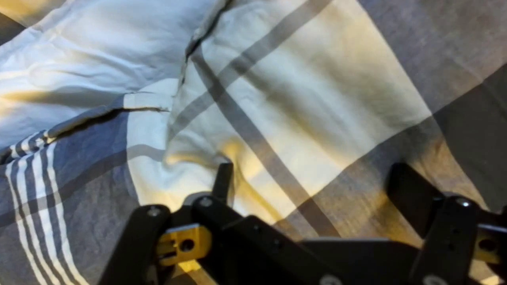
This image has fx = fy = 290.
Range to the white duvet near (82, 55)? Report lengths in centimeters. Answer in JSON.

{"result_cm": 22.2}

